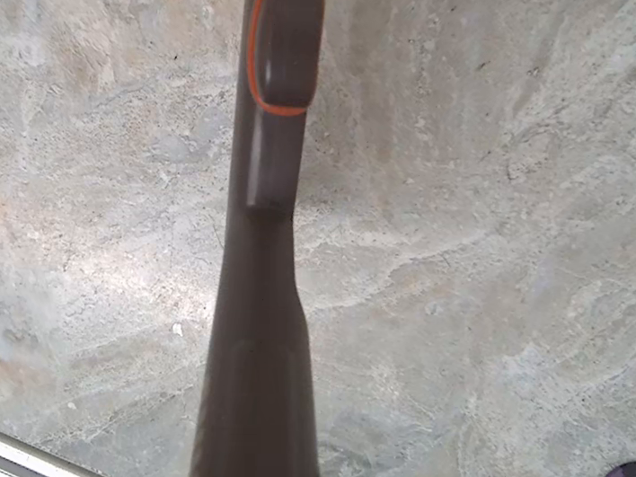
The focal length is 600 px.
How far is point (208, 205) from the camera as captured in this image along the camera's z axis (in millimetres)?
314

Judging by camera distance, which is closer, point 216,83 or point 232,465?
point 232,465

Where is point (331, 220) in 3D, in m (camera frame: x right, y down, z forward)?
(0.003, -0.008, 0.313)

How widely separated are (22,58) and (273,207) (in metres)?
0.234

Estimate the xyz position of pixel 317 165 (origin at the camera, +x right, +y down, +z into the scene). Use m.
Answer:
(-0.003, -0.034, 0.307)

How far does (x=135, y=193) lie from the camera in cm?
31.4

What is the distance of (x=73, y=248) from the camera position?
32.4cm

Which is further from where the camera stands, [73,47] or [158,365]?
[158,365]

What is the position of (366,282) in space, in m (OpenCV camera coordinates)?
(0.022, 0.021, 0.320)

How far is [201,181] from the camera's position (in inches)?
12.27

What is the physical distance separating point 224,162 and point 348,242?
7.5cm

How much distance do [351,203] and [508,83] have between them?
8.9 centimetres

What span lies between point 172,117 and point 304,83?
0.187 meters

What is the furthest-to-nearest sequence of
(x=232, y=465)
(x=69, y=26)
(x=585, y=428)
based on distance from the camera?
(x=585, y=428)
(x=69, y=26)
(x=232, y=465)

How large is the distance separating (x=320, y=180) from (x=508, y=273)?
101 millimetres

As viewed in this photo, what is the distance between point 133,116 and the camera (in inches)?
12.01

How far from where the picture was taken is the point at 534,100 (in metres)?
0.296

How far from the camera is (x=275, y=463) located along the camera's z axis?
91mm

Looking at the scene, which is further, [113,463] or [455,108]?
[113,463]

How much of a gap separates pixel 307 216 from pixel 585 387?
6.20 inches

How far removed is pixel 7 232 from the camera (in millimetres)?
323

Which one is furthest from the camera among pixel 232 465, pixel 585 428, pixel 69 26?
pixel 585 428

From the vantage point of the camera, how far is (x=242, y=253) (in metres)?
0.128
